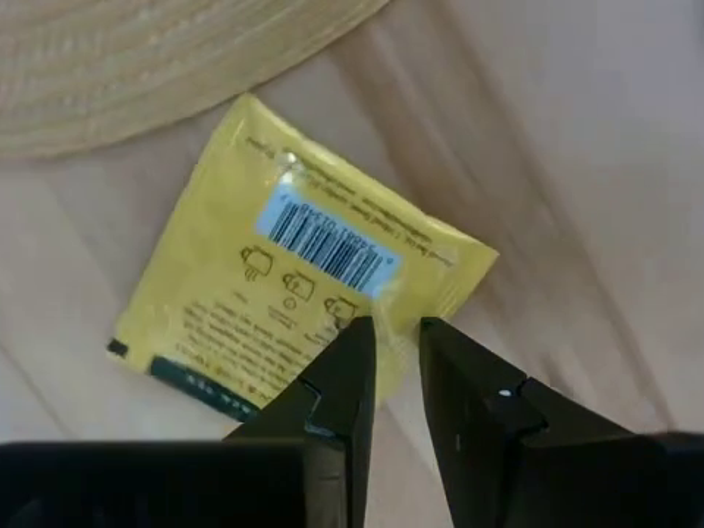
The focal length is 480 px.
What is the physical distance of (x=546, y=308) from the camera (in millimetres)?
106

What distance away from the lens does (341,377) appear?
0.076 metres

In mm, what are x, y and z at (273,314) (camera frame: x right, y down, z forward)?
(-18, 12, 111)

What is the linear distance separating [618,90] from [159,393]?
0.433 feet

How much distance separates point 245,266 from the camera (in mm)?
108

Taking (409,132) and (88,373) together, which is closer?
(409,132)

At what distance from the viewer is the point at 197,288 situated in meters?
0.113

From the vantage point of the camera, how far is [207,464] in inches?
1.34

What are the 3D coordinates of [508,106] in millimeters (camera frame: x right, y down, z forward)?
(30, -31, 93)

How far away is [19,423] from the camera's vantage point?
0.480 ft

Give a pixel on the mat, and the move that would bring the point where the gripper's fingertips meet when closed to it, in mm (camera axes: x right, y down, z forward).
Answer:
[99,66], offset (-66, -61, -6)

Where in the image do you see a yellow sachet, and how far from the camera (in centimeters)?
(289, 279), 10.8 centimeters

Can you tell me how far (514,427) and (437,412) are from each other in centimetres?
3.3

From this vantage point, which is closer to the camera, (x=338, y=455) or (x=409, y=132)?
(x=338, y=455)

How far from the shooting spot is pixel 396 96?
0.095m

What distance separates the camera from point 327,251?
0.342 ft

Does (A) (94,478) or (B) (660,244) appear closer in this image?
(A) (94,478)

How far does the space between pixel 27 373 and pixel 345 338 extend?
0.344ft

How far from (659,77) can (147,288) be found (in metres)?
0.116
